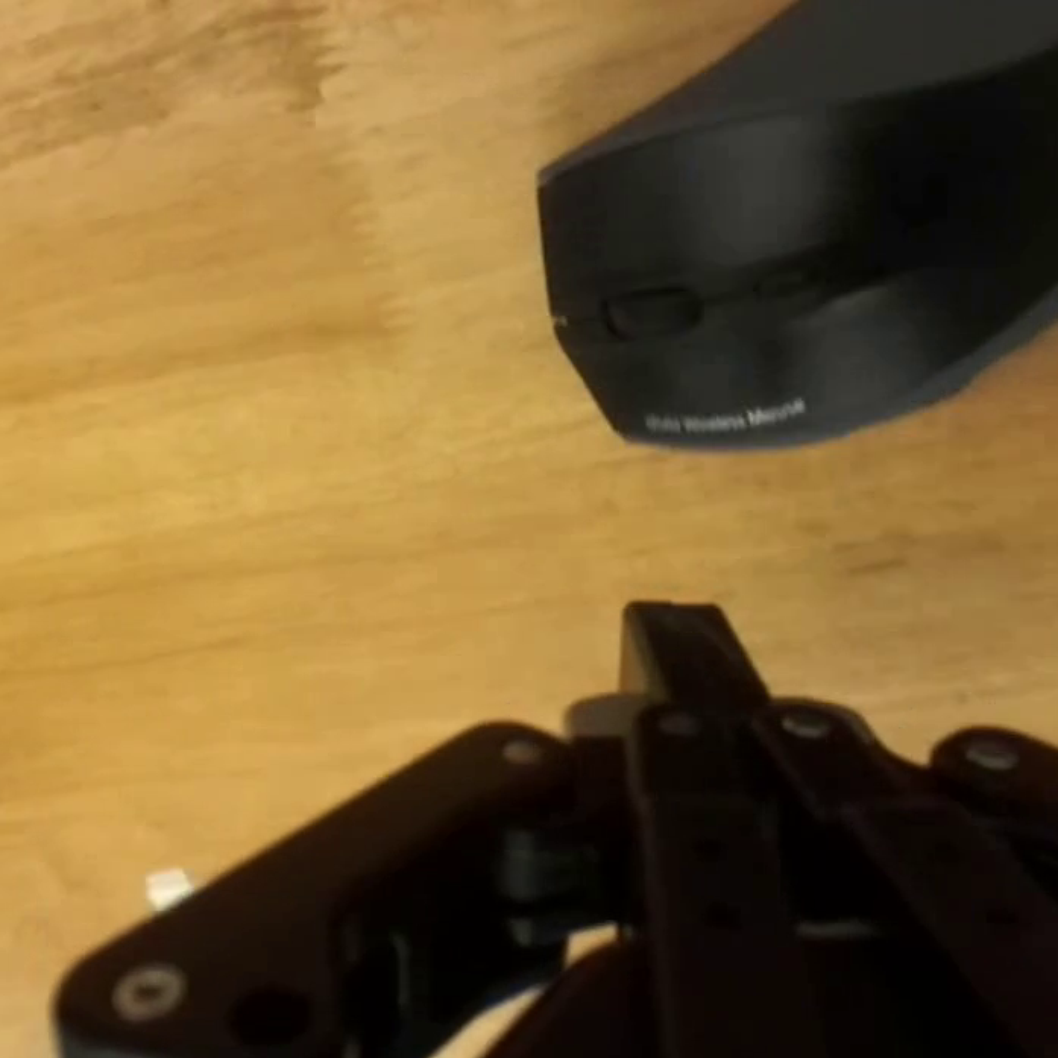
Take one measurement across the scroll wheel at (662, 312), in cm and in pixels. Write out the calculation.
True size ≈ 1.6 cm
Opposite edges: (604, 320), (702, 307)
Size in the image = √((702 − 604)² + (320 − 307)²) = 99 px
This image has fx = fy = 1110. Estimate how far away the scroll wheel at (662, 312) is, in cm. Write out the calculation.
Depth = focal length × true size / size in the image = 1110 × 1.6 / 99 = 17.9 cm
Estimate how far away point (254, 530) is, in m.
0.254
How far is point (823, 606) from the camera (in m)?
0.240
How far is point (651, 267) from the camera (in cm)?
18.1
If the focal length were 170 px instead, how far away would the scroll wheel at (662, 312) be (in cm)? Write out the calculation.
Depth = focal length × true size / size in the image = 170 × 1.6 / 99 = 2.7 cm
